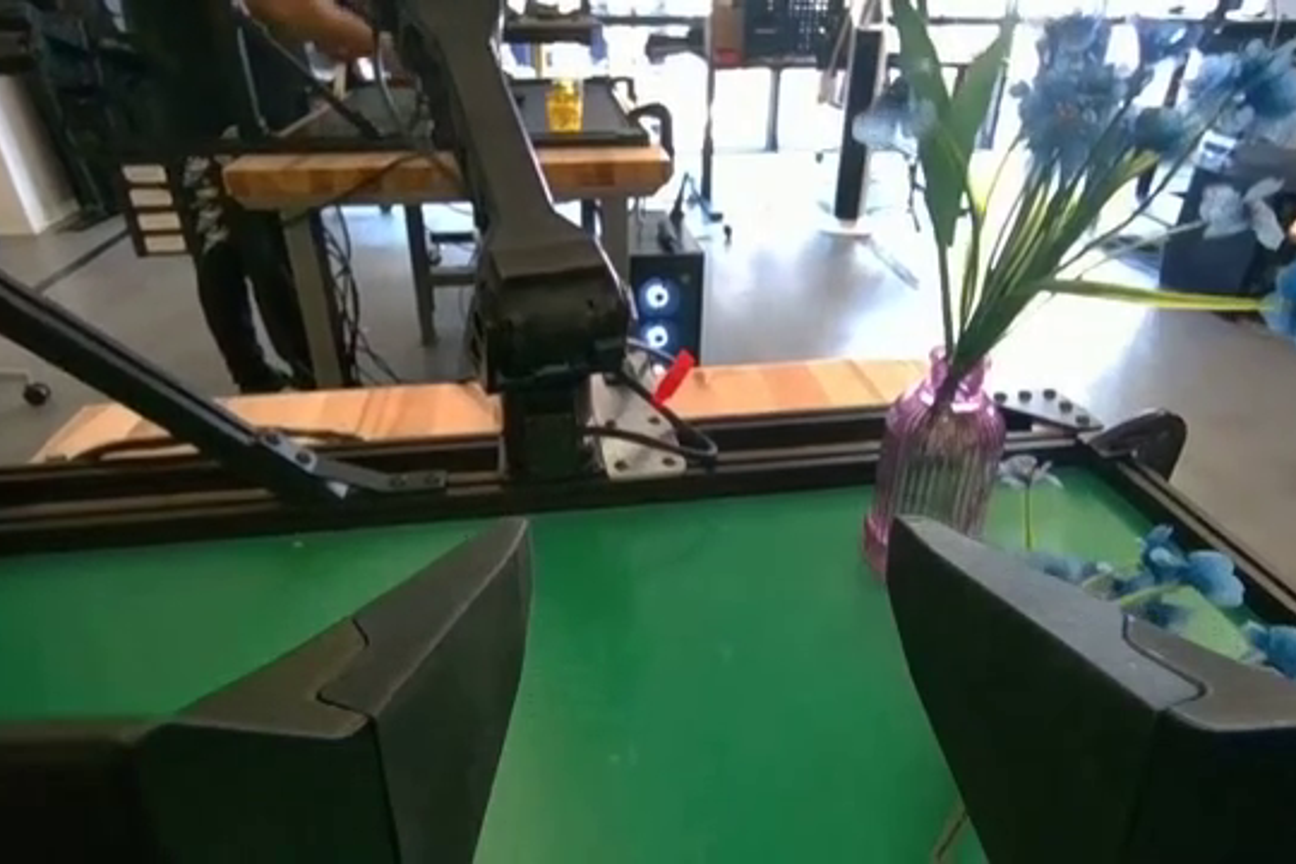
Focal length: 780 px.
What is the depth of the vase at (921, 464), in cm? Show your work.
Physical span ≈ 5.8 cm
Edge pixels: (880, 456), (995, 480)
Apparent span = sqrt((995 - 880)^2 + (480 - 456)^2) = 117 px
Distance = focal length * physical span / apparent span = 780 * 5.8 / 117 = 38.7 cm
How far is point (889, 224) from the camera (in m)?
3.705
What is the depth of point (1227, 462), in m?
2.062
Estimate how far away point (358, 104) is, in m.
1.592
